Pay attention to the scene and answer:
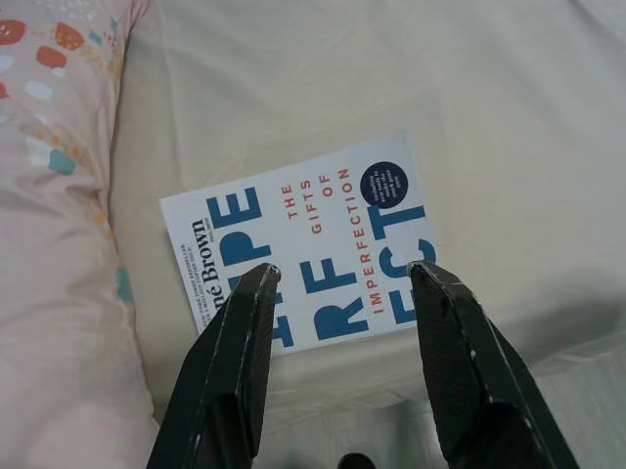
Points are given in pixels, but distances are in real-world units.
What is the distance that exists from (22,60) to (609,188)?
538mm

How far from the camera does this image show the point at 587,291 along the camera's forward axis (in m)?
0.304

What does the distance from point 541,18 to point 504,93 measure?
0.114 metres

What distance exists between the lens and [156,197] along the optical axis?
0.399m

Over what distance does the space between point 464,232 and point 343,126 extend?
15.6 cm

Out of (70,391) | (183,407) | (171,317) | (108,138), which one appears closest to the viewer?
(183,407)

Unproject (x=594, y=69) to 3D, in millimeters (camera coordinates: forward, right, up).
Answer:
(375, 266, 158)

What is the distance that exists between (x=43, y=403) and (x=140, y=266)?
138 mm

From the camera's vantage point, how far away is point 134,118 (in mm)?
455

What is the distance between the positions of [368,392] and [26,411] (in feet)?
0.832

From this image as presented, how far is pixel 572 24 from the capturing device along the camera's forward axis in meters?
0.402

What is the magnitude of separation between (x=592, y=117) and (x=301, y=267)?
295mm

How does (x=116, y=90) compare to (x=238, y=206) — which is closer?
(x=238, y=206)

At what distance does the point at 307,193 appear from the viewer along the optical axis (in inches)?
12.49

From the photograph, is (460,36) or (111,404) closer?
(111,404)

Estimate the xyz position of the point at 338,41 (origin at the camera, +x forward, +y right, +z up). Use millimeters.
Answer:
(443, 25, 218)

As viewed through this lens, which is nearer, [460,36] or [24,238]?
[24,238]

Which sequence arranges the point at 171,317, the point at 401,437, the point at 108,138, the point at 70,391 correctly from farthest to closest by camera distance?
1. the point at 401,437
2. the point at 108,138
3. the point at 171,317
4. the point at 70,391

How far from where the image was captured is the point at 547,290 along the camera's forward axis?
30.6 cm

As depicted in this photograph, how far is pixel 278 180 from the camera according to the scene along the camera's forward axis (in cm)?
32.0

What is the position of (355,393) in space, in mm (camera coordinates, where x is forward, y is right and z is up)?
(347, 34, -141)

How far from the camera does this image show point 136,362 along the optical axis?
12.55 inches

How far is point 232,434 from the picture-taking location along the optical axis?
71 mm
